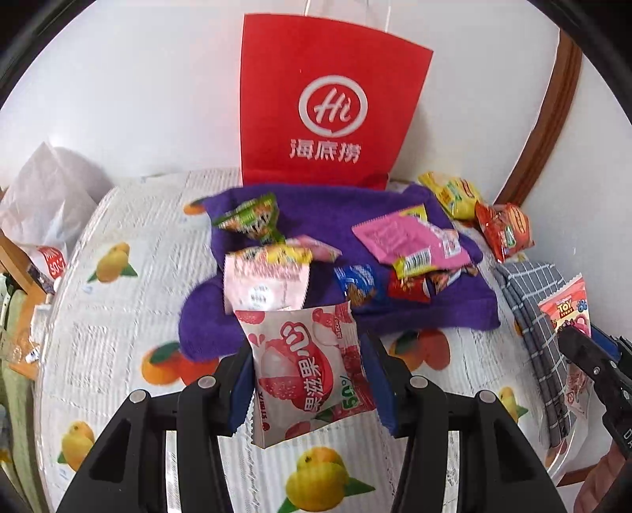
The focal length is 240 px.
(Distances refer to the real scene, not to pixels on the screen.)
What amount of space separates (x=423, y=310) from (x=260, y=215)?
0.19 m

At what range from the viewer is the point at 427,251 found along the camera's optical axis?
23.6 centimetres

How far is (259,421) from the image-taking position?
9.3 centimetres

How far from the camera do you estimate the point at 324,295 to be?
259mm

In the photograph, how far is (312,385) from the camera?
0.337 ft

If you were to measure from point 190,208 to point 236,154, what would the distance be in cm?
14.2

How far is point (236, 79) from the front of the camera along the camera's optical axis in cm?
27.6

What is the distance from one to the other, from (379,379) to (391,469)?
160mm

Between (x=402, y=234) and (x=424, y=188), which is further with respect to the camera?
(x=424, y=188)

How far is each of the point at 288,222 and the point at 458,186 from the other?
13.55 inches

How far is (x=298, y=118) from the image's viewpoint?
251 millimetres

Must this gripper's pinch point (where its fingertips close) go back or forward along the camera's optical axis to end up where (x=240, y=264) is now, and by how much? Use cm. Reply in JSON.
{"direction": "forward", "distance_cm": 8.2}

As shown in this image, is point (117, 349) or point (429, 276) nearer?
point (117, 349)

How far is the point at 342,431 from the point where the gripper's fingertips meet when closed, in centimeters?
11.9

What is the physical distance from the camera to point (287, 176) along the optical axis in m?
0.32

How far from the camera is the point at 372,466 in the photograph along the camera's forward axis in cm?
16.1

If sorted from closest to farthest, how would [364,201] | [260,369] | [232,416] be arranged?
[232,416], [260,369], [364,201]

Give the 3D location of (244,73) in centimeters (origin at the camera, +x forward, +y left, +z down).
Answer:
(19.4, 7.6, -22.3)

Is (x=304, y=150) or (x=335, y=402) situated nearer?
(x=335, y=402)

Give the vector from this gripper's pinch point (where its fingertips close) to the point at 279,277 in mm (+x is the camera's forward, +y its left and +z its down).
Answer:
(75, 28, -32)

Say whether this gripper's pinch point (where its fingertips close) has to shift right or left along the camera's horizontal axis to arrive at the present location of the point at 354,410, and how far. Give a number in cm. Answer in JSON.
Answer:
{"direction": "right", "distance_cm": 2.1}

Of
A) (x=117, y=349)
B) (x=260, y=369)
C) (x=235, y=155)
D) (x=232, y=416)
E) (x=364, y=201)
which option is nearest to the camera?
(x=232, y=416)

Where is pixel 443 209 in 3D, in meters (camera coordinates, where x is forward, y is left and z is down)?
(0.381, -0.236, -0.116)

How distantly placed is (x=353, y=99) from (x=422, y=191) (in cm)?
20.6

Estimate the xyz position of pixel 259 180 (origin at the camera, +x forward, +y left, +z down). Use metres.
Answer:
(0.324, 0.076, -0.134)

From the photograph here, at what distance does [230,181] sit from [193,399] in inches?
15.08

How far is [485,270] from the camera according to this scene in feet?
1.11
